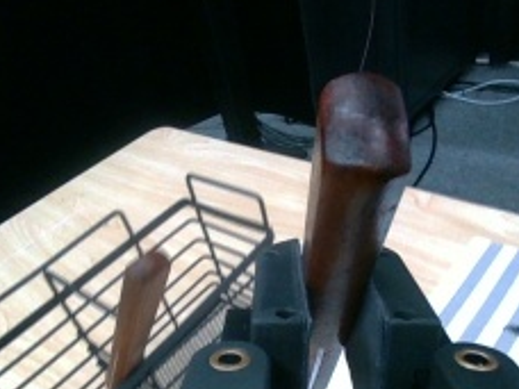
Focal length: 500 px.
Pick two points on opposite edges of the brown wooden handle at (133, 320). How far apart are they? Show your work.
True size ≈ 1.5 cm
Edge pixels: (116, 316), (152, 325)
Size in the image = √((152 - 116)² + (325 - 316)²) = 37 px
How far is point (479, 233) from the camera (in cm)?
43.9
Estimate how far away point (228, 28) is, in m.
1.427
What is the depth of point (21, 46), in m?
0.878
